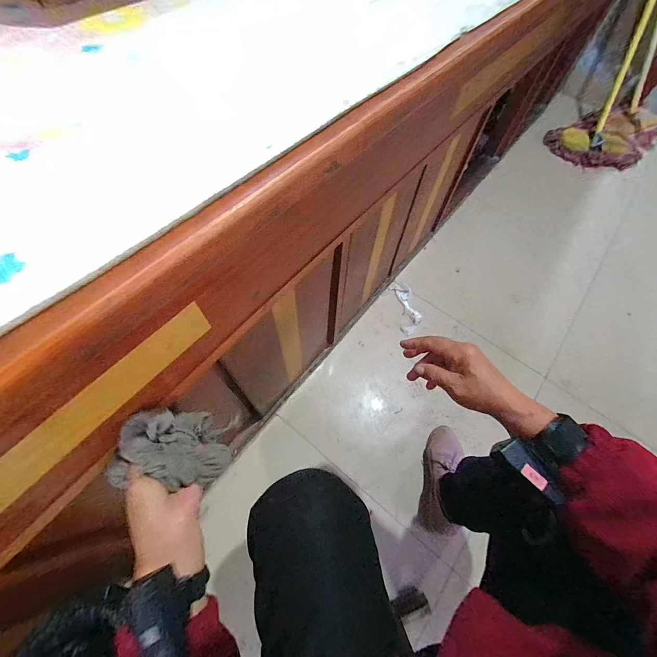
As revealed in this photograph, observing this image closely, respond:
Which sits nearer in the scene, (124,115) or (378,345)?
(124,115)

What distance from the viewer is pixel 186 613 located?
269mm

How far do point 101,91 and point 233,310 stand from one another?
254 mm

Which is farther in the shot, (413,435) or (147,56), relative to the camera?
(413,435)

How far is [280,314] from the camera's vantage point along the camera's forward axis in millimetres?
513

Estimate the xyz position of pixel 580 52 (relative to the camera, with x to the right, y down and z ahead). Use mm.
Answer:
(1203, -1317, 1425)

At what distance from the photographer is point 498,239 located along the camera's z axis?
42.18 inches

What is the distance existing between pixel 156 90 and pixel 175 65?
0.161 ft

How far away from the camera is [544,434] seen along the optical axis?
0.32 metres

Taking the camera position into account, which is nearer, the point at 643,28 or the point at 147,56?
the point at 147,56

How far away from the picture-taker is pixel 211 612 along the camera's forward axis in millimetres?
299

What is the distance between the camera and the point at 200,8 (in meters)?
0.39

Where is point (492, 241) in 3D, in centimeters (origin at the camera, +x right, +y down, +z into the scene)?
(59.4, -31.3, 108.3)

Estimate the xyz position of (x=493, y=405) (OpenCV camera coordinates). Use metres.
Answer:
(0.183, 0.085, 0.332)

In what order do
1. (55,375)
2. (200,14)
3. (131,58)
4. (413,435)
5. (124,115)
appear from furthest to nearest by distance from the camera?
(413,435) > (200,14) > (131,58) > (124,115) > (55,375)

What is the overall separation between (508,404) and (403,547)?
0.56m

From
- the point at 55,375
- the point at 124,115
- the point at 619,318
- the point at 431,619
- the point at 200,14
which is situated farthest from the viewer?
the point at 619,318

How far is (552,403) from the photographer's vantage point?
90.4cm

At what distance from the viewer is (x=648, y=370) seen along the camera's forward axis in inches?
42.63

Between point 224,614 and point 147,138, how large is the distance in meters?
0.84

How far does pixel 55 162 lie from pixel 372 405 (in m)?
0.78

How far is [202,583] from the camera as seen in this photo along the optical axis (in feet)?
1.00

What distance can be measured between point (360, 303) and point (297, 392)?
0.33 meters
